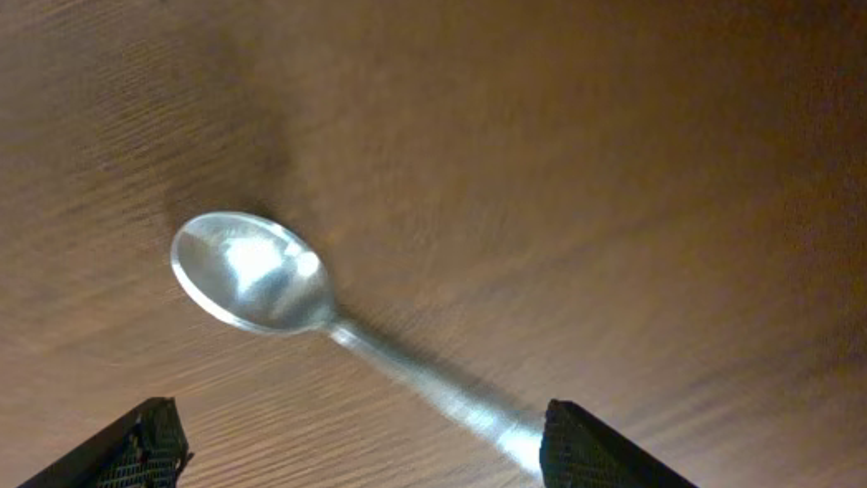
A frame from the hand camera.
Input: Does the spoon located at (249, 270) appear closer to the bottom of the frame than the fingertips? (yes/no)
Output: No
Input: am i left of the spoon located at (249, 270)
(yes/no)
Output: No
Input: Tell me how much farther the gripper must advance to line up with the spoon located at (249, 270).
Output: 119 mm
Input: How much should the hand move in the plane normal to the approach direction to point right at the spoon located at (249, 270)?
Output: 44 mm left; 34 mm down
